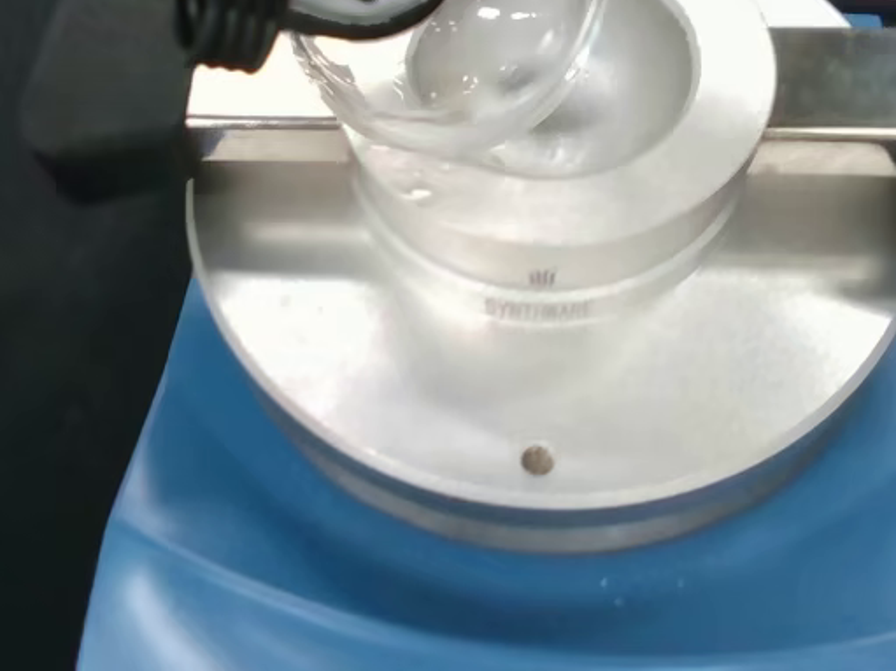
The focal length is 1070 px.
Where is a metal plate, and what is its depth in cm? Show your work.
Position in the image: (675, 409)
Endpoints: (245, 364), (892, 337)
Apparent size = √((892 - 245)² + (364 - 337)²) = 648 px
Real size ≈ 11.4 cm
Distance = focal length × real size / apparent size = 1070 × 11.4 / 648 = 18.8 cm
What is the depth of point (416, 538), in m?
0.207
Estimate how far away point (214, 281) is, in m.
0.203
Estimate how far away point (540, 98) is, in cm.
17.3
